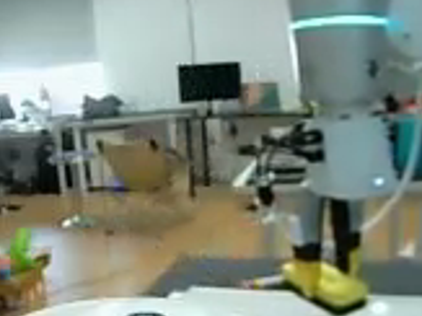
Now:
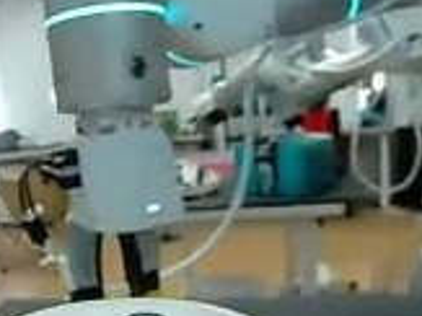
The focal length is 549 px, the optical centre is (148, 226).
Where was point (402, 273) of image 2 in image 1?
out of view
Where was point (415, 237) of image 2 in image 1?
out of view
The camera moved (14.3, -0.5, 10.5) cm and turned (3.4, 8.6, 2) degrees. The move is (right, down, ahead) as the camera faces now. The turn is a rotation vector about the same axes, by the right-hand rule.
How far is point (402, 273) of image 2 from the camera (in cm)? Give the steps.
In image 1: out of view, so can't triangulate
Depth by eye ≈ 288.6 cm
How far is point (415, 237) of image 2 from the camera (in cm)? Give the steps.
In image 1: out of view, so can't triangulate
Depth by eye ≈ 359.9 cm
